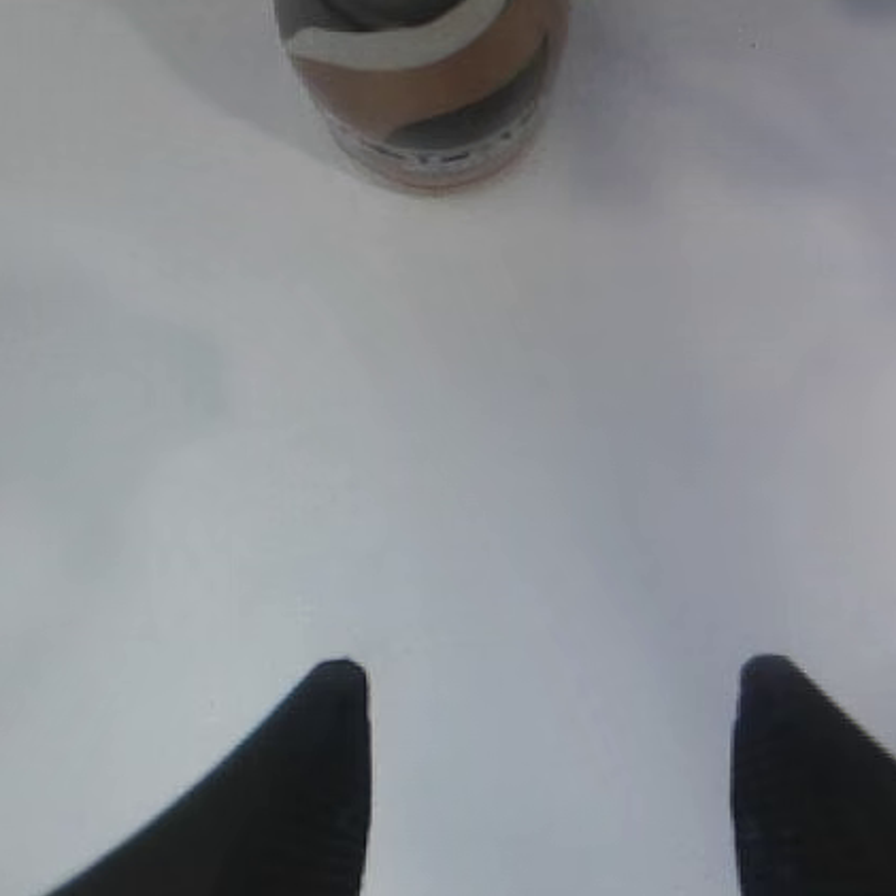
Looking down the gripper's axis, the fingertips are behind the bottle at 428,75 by 100 millimetres.
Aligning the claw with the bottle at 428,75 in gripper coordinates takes 22 millimetres left and 69 millimetres up.
